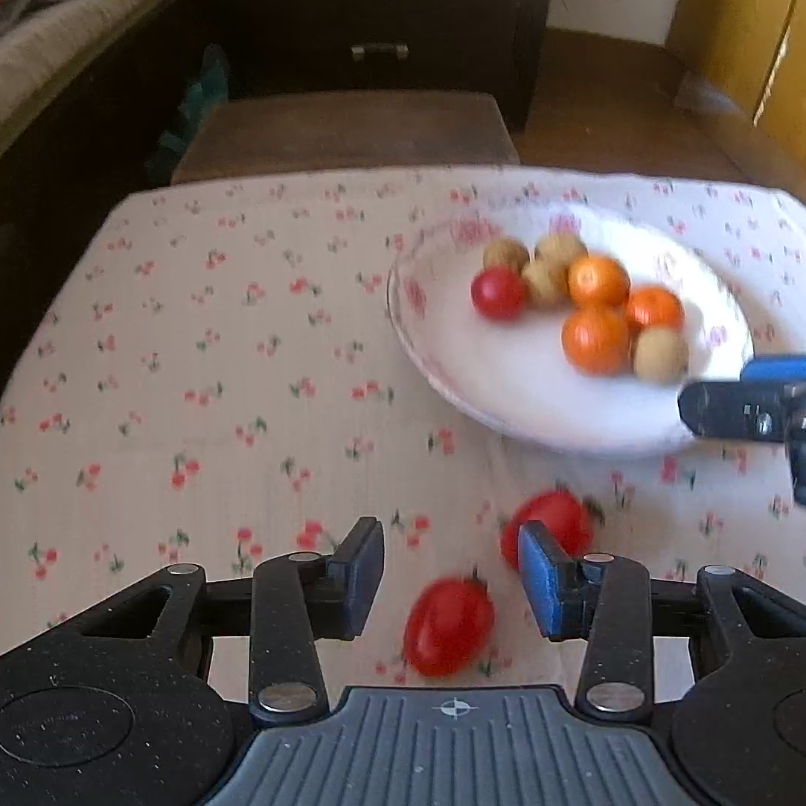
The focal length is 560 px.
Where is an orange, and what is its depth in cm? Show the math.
Position in the image: (595, 336)
Endpoints: (595, 307), (595, 374)
Size in pixels = 374 − 307 = 67 px
Real size ≈ 3.2 cm
Distance from the camera = focal length × real size ÷ size in pixels = 560 × 3.2 ÷ 67 = 26.7 cm
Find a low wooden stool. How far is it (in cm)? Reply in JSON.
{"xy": [305, 131], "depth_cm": 41.9}
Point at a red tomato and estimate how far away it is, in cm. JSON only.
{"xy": [449, 621], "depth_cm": 17.4}
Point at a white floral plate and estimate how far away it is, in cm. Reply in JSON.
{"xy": [507, 376], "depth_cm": 26.4}
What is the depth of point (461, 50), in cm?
80.1
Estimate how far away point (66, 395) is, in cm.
23.3
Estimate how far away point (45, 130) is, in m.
0.295
